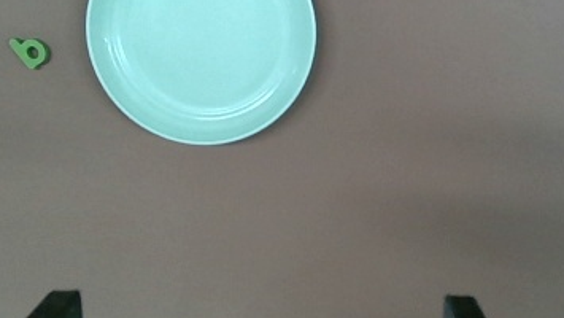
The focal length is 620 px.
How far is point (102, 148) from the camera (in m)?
0.579
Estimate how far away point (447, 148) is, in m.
0.578
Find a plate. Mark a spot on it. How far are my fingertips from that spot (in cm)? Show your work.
Where the fingertips would meet: pixel (268, 309), depth ≈ 16.4 cm
Plate: pixel (200, 18), depth ≈ 54.8 cm
Ahead = object depth - fingertip depth = 54.8 - 16.4 = 38.4 cm
Right of the fingertips ≈ -8.5 cm
Down from the fingertips ≈ -11.9 cm
Distance = sqrt(ahead^2 + right^2 + down^2) = sqrt(38.4^2 + (-8.5)^2 + (-11.9)^2) = 41.1 cm
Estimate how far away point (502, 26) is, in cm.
55.5
